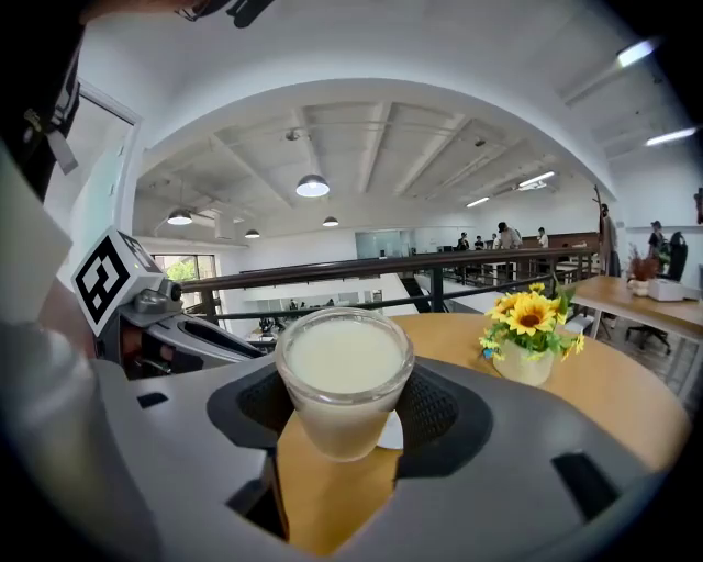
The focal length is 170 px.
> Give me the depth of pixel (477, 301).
3062 mm.
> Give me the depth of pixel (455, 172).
4220 mm.
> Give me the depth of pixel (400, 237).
6152 mm.
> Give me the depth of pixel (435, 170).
4247 mm.
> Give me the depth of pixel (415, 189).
5558 mm.
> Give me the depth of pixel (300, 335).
73 mm.
